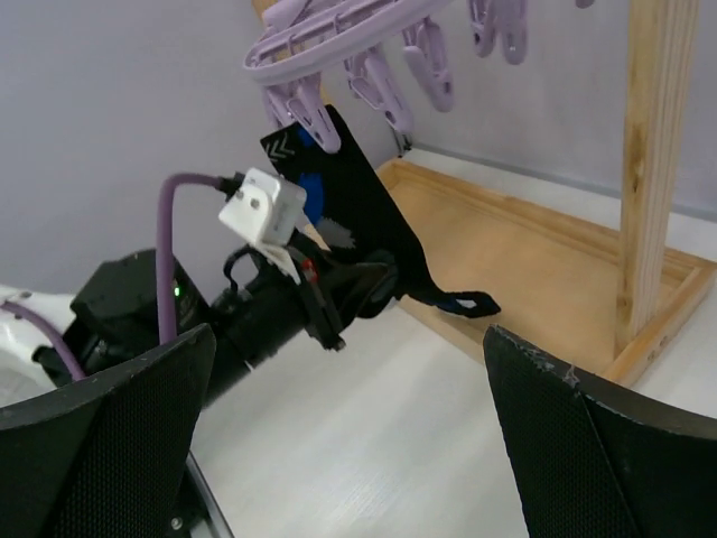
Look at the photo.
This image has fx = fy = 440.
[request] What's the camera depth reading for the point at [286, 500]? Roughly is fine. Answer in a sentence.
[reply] The point at [286, 500] sits about 524 millimetres away.
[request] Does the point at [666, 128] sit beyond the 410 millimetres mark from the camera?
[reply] No.
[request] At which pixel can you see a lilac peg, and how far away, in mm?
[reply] [305, 121], 350 millimetres
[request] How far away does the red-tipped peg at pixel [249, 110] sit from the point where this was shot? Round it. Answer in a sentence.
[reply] The camera can't see the red-tipped peg from here.
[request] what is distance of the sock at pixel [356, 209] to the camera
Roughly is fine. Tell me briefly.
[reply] Estimated at 377 millimetres.
